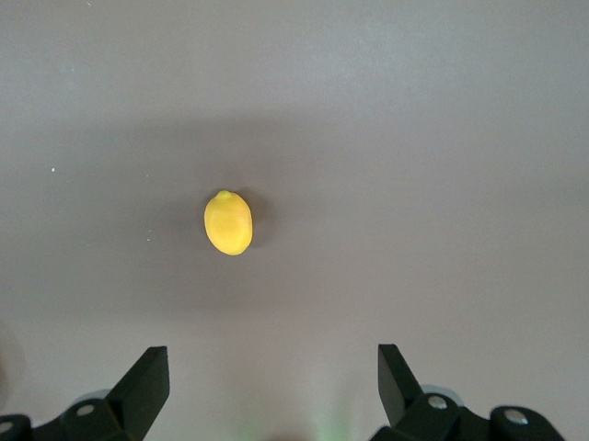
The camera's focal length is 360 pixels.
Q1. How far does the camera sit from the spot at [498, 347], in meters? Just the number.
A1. 0.59

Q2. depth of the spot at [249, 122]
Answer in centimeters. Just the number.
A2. 47

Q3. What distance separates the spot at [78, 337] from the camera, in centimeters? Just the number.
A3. 59

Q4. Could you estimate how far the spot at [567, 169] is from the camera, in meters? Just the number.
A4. 0.48

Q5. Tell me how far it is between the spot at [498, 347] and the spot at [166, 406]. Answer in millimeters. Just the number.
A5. 590

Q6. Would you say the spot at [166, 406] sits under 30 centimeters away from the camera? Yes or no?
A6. no

